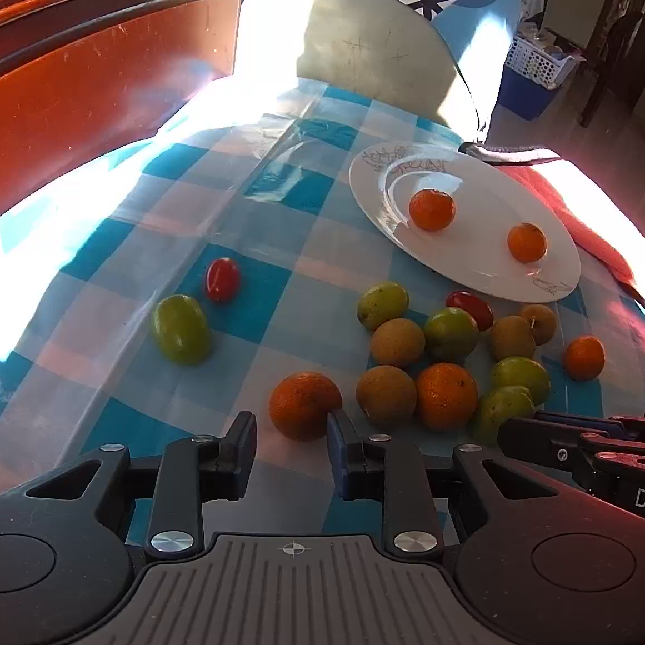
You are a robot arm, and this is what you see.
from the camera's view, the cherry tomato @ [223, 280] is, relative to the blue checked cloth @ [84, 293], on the right.
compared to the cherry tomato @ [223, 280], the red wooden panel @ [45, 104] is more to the left in this shot.
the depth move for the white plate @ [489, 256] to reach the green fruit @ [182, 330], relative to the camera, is closer
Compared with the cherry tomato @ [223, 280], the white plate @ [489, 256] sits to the right in the photo.
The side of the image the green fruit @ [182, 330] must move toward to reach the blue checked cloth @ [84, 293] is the left.
